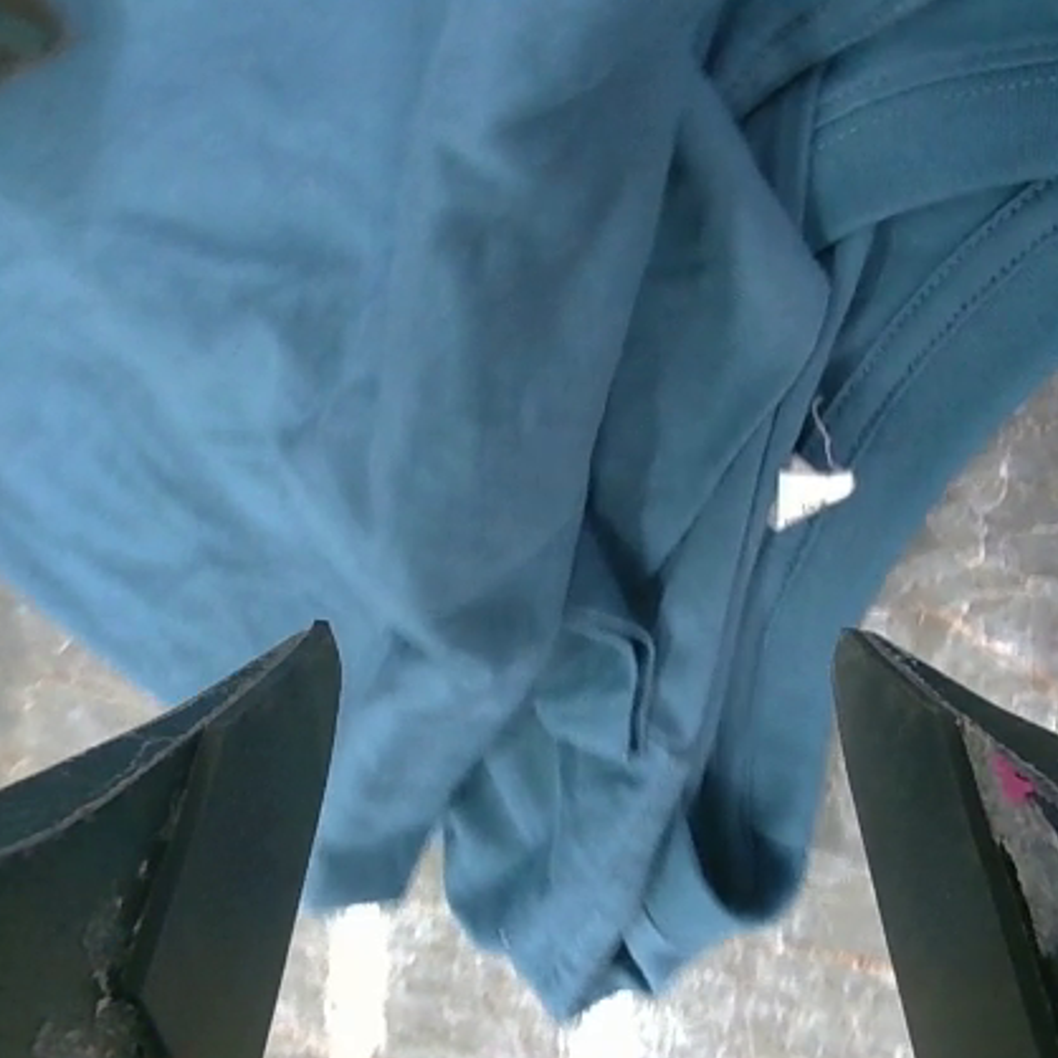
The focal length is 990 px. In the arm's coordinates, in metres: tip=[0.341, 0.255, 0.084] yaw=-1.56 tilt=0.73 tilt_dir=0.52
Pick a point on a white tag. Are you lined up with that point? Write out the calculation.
White tag: pixel (808, 489)
Spot straight below the gripper: (684, 571)
Gap right in the picture ≈ 0.021 m
Gap up in the picture ≈ 0.016 m
Picture right, in the arm's axes = (cos(yaw), sin(yaw)) = (cos(-1.56), sin(-1.56)) = (0.011, -1.000)
Picture up, in the arm's axes = (-sin(yaw), cos(yaw)) = (1.000, 0.011)
Move = gap right × picture right + gap up × picture up = 0.021 × (0.011, -1.000) + 0.016 × (1.000, 0.011) = (0.016, -0.021) m
Target = tip + move = (0.341, 0.255) + (0.016, -0.021) = (0.357, 0.234) m
Length of the move = √(0.016² + (-0.021)²) = 0.026 m
Lined up (within 0.02 m)? 0.026 ≥ 0.02, so no
